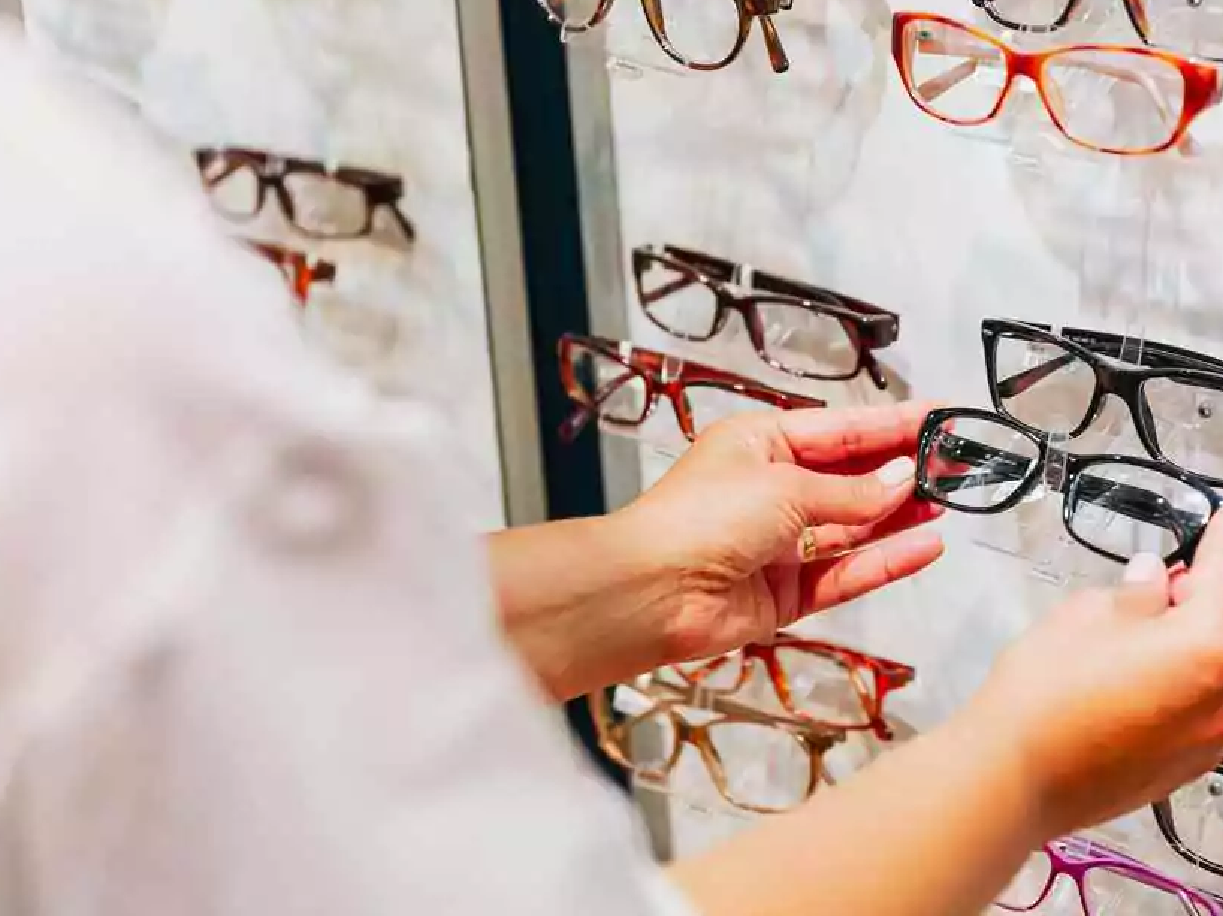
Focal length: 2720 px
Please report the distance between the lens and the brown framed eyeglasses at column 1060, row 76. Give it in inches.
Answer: Roughly 41.8 inches.
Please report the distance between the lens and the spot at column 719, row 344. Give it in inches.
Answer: Roughly 48.9 inches.
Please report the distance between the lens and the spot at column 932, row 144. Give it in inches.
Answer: Roughly 44.1 inches.
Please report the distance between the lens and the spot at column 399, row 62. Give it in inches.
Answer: Roughly 51.2 inches.
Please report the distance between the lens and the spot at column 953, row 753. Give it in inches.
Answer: Roughly 33.5 inches.
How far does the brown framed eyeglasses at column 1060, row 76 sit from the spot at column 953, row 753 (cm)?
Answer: Straight line: 31.8 centimetres.
